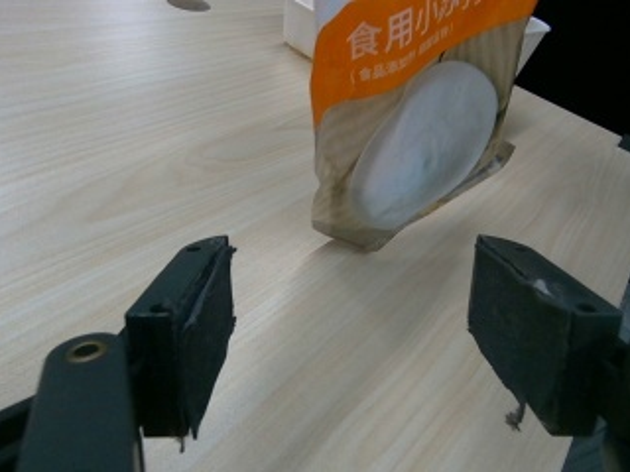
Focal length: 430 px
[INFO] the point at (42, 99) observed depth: 29.6 cm
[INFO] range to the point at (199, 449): 15.8 cm
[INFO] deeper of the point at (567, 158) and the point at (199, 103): the point at (567, 158)
